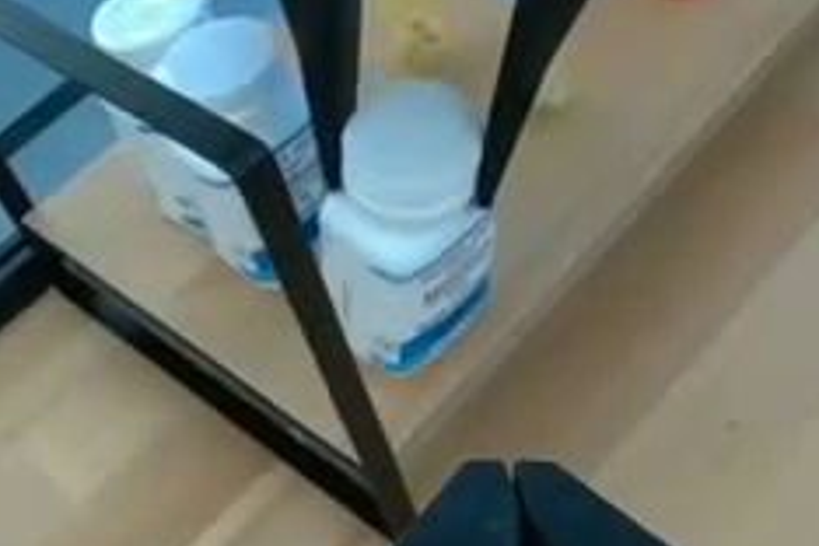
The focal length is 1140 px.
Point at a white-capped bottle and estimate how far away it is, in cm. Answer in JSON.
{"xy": [155, 5], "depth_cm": 35.3}
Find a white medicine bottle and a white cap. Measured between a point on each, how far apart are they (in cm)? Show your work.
White medicine bottle: at (404, 222), depth ≈ 31.0 cm
White cap: at (411, 131), depth ≈ 31.1 cm
Offset across the image ≈ 2.5 cm
Depth offset = 31.1 − 31.0 = 0.1 cm
Distance = √(offset across the image² + depth offset²) = √(2.5² + 0.1²) = 2.5 cm
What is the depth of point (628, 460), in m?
0.379
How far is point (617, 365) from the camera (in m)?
0.403
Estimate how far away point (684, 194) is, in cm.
44.8
